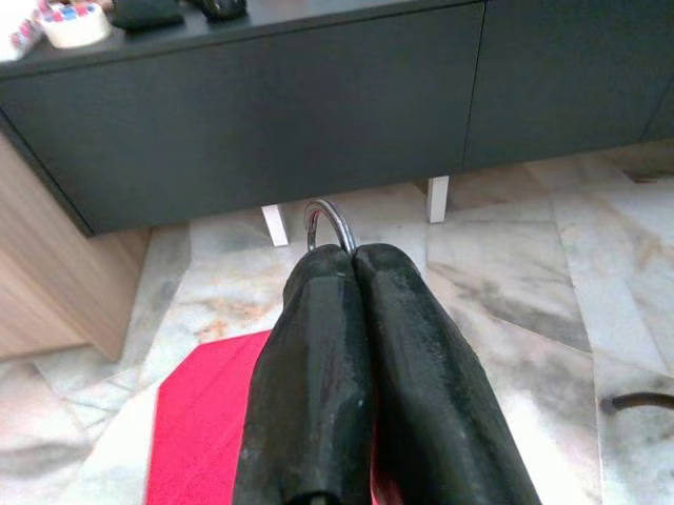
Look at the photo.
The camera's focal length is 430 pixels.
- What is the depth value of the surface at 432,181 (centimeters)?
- 98.2 centimetres
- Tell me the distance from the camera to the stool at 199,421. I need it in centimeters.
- 34.0 centimetres
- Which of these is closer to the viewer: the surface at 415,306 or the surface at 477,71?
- the surface at 415,306
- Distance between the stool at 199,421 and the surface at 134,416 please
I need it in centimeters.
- 59.6 centimetres
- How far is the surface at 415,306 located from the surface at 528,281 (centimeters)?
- 96.1 centimetres
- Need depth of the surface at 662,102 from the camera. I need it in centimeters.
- 82.4 centimetres
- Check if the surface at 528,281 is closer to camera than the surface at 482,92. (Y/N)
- N
